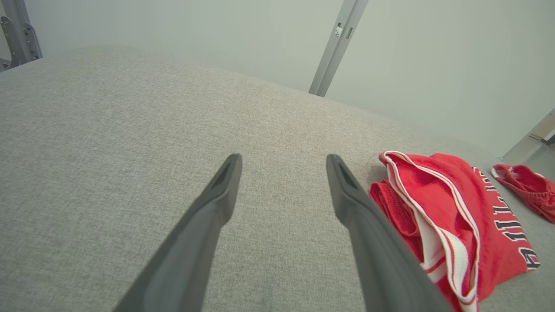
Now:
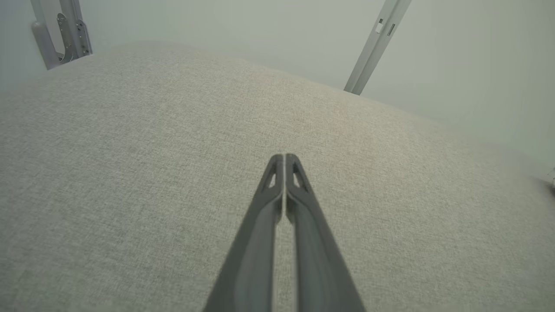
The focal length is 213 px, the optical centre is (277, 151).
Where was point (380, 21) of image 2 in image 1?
[339, 24]
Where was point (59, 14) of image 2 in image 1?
[2, 18]
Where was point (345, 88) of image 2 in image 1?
[309, 90]
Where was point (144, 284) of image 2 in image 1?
[80, 294]
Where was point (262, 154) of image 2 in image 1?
[213, 157]
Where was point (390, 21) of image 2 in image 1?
[348, 24]
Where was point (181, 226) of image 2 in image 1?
[122, 233]
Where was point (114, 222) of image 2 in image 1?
[49, 233]
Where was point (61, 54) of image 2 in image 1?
[7, 61]
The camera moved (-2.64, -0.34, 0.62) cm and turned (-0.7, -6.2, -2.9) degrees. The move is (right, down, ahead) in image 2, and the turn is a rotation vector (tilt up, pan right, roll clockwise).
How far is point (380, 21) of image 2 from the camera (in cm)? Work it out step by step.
Same point in image 1: (339, 24)
Lens distortion: small
Without the rotation = (339, 24) rotated by (0.7, 6.2, 2.9) degrees = (372, 19)
Shift in x = 372 - 380 = -8 px, too small to triangulate
Estimated depth: about 61.4 cm
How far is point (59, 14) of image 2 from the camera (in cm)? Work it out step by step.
Same point in image 1: (2, 18)
Lens distortion: too large to triangulate
Estimated depth: about 56.5 cm
